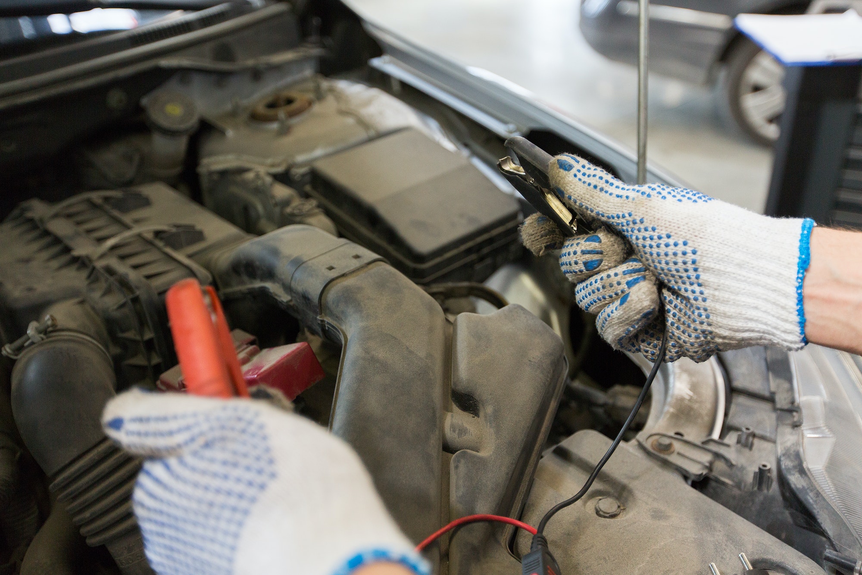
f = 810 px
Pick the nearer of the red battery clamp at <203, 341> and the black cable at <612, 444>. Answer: the red battery clamp
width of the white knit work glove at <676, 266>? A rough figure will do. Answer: 12 centimeters
